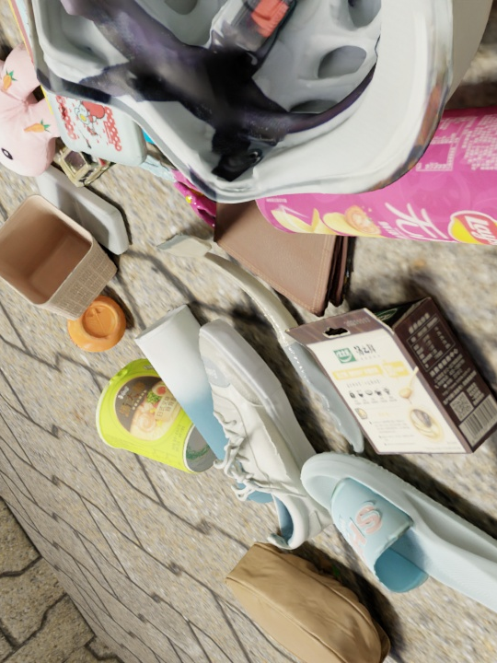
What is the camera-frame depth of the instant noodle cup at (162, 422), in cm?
95.4
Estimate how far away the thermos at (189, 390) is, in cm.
86.4
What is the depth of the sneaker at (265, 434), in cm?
79.7
